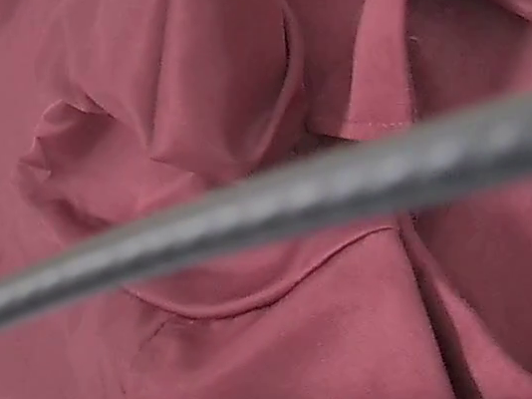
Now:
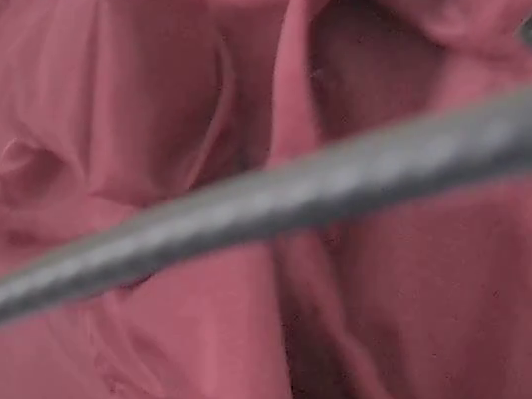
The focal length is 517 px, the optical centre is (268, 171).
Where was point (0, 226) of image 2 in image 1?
[43, 192]
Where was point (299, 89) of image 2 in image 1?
[394, 57]
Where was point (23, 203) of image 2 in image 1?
[66, 168]
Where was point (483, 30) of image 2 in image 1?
out of view
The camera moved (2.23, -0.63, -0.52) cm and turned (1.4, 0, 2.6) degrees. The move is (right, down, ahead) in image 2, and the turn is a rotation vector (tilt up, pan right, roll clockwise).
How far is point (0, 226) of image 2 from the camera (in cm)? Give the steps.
Match in image 1: (43, 192)
Lens distortion: too large to triangulate
Depth: about 23.6 cm
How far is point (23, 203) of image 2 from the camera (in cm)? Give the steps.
Match in image 1: (66, 168)
Lens distortion: too large to triangulate
Depth: about 22.9 cm
